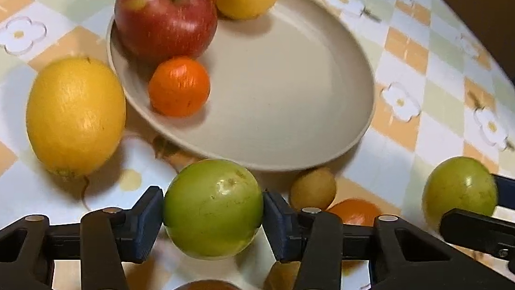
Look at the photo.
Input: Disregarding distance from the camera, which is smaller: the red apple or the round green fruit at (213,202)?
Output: round green fruit
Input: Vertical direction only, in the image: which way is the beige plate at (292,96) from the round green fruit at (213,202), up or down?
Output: up
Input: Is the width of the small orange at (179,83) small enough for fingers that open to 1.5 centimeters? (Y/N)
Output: N
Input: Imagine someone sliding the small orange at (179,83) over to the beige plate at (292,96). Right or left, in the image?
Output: right
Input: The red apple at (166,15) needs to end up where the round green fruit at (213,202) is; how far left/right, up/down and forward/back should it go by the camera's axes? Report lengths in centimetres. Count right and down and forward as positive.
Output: +2.7, +8.9, -7.7
